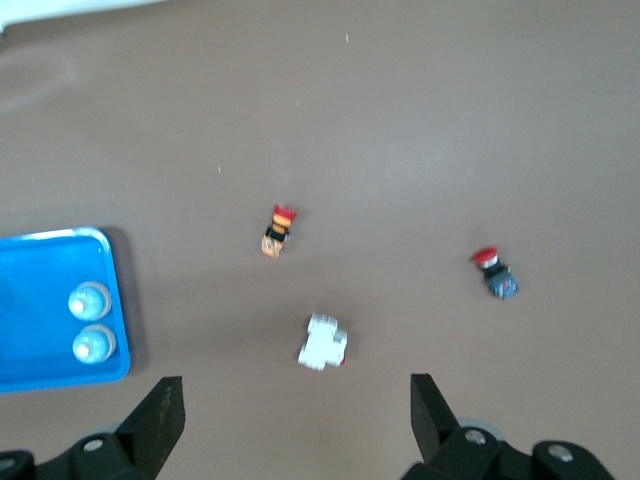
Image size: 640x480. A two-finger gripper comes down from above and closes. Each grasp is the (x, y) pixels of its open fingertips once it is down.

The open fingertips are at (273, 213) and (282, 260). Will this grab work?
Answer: No

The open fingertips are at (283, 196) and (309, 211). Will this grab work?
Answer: No

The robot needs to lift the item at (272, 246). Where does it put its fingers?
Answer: [[264, 223], [295, 237]]

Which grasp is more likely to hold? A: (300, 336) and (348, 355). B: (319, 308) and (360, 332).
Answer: A

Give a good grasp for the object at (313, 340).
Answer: [[302, 332], [350, 347]]

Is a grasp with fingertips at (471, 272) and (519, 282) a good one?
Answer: Yes

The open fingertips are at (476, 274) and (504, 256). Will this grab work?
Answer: Yes

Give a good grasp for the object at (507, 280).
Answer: [[477, 279], [509, 263]]

